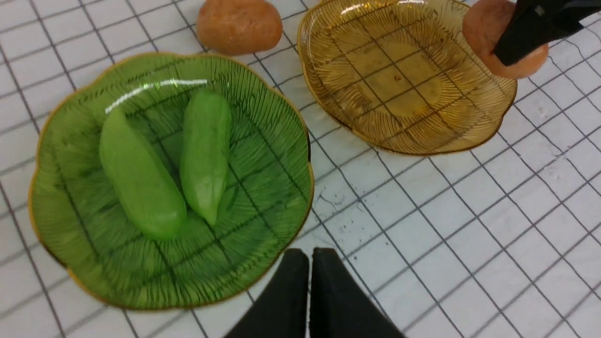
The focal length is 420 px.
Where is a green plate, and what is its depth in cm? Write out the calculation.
Pixel: (142, 273)
Edges: (33, 177), (314, 186)
Apparent size = √((314 − 33)² + (186 − 177)²) = 281 px
Real size ≈ 24.3 cm
Depth = focal length × real size / apparent size = 420 × 24.3 / 281 = 36.3 cm
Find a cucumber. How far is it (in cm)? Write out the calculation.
Pixel: (149, 195)
Edges: (106, 119), (173, 238)
Apparent size = √((173 − 106)² + (238 − 119)²) = 137 px
Real size ≈ 12.7 cm
Depth = focal length × real size / apparent size = 420 × 12.7 / 137 = 38.9 cm
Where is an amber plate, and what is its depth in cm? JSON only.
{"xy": [401, 82], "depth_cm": 51.4}
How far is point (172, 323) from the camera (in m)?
0.364
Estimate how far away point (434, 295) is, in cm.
40.2
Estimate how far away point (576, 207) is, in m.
0.466
